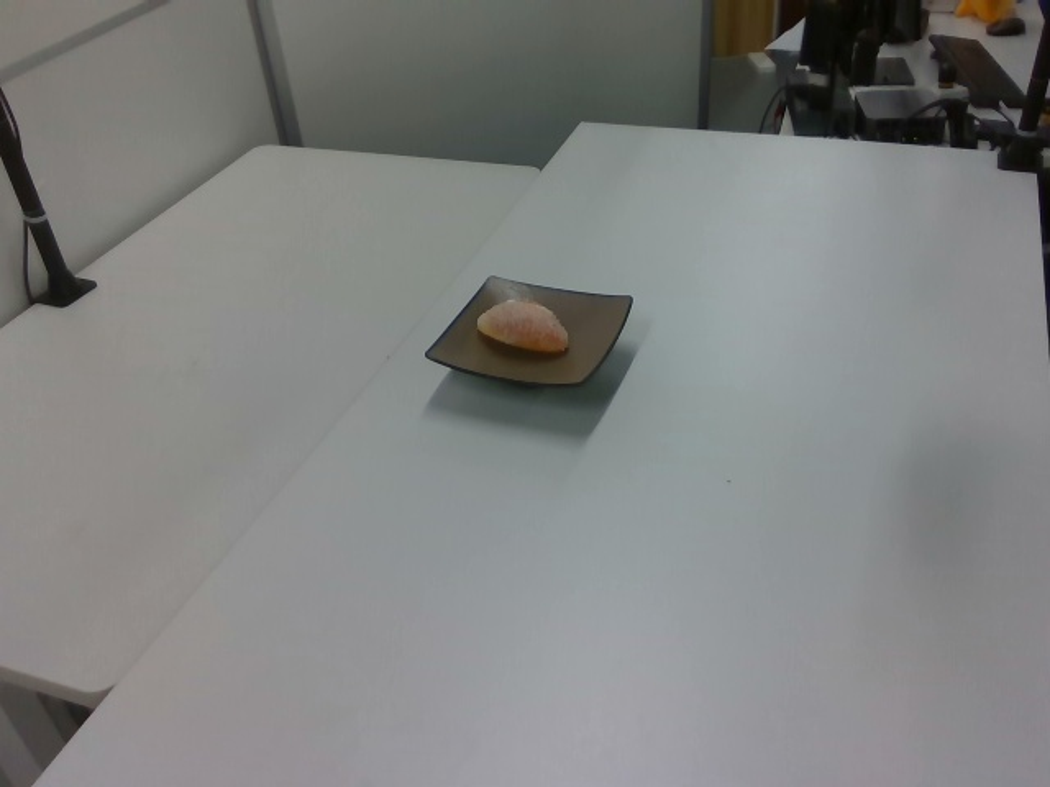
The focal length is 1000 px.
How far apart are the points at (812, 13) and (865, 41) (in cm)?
12.4
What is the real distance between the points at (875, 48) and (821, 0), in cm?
13.1
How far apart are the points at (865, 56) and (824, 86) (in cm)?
9.9
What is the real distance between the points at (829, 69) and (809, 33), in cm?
4.0
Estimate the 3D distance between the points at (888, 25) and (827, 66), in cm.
13.1
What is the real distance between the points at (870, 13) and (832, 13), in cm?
8.6
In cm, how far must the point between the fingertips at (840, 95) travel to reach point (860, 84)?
4.3
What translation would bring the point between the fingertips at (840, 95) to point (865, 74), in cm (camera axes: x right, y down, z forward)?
3.0, -2.7, 1.9
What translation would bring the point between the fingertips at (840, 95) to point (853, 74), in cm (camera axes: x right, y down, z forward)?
2.1, -2.9, 2.6
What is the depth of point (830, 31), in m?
0.884
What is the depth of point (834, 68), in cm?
91.3
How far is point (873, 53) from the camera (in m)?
0.980
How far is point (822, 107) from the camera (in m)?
0.936
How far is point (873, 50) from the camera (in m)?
0.979
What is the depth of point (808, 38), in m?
0.896
